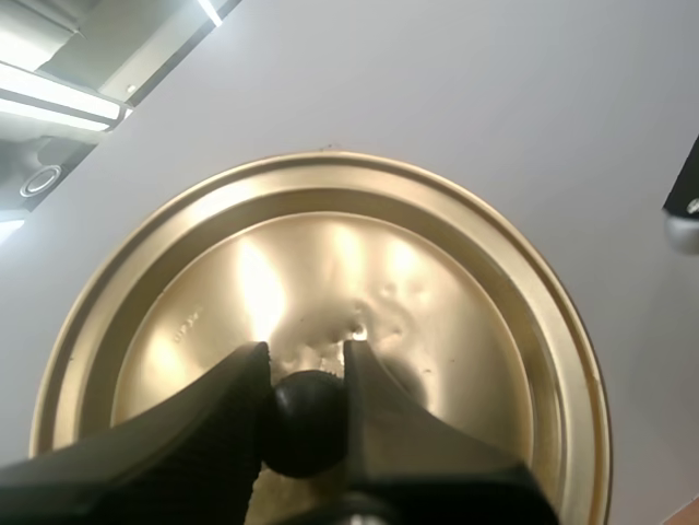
Which one is more distant from the lens: the point at x=468, y=49 or the point at x=43, y=151? Format: JSON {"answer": "point at x=43, y=151"}
The point at x=506, y=49 — depth? I need it in m. Format: JSON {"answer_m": 0.394}
Between the point at x=51, y=155 and the point at x=664, y=107, which is further from where the shot was taken? Format: JSON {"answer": "point at x=51, y=155"}
The point at x=476, y=55 — depth? I need it in m. Format: JSON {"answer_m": 0.391}
Find the real distance, not the image one, between the point at x=43, y=151 and the point at x=468, y=49. I need it in m. Format: JSON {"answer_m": 3.395}
0.3 m — is the point at x=371, y=139 closer than that to the camera? Format: JSON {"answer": false}
